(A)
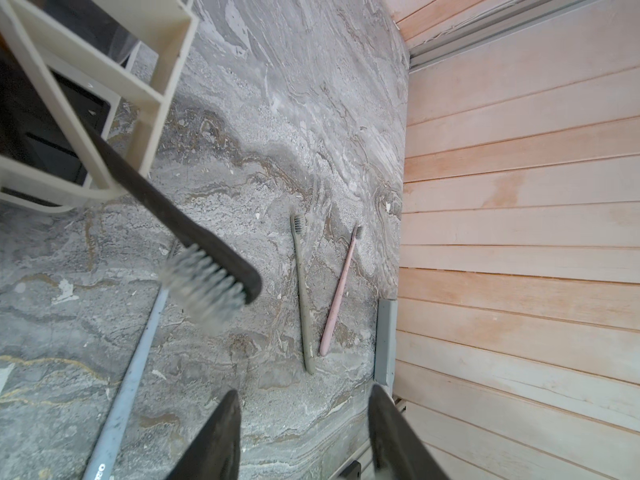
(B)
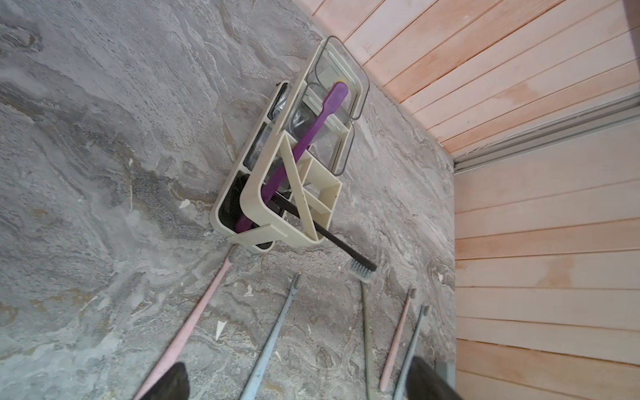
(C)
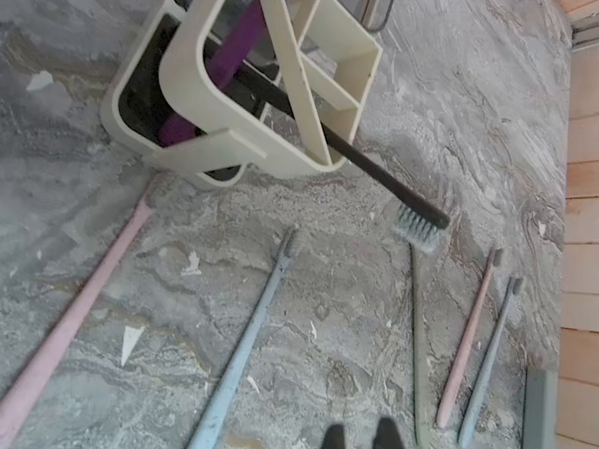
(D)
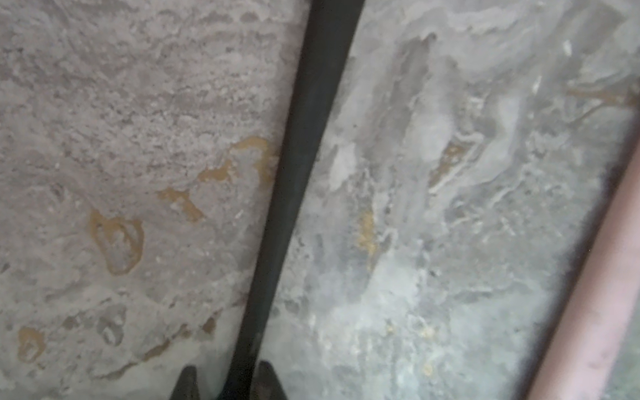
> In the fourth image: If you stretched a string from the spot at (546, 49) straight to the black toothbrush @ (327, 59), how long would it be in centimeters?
That's roughly 5.8 centimeters.
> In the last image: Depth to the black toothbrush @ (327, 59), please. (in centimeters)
Somewhere near 9.3 centimeters.
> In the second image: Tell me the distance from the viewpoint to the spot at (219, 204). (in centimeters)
That's 28.5 centimeters.
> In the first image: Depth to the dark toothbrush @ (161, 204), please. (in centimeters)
Roughly 7.6 centimeters.
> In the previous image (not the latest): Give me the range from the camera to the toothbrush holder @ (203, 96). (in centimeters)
I'd say 17.6 centimeters.
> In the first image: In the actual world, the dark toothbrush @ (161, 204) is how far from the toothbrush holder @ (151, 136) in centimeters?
About 2.7 centimeters, straight-line.
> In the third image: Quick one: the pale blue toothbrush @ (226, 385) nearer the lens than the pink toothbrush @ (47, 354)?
nope
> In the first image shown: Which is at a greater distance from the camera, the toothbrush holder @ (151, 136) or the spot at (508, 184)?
The spot at (508, 184).
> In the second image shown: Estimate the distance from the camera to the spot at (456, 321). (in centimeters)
Close to 67.9 centimeters.
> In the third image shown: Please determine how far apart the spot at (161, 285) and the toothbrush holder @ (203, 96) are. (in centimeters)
That's roughly 13.3 centimeters.
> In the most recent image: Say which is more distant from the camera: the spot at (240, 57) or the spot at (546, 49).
That's the spot at (546, 49).
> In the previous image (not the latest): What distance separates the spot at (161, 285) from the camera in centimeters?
Roughly 27.7 centimeters.
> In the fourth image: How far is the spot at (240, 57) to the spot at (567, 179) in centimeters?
The distance is about 9.1 centimeters.
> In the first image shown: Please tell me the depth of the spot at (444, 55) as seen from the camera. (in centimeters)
About 58.1 centimeters.
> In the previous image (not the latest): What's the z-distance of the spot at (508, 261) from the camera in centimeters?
Estimated at 50.0 centimeters.
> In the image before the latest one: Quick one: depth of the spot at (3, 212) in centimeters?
Roughly 23.4 centimeters.
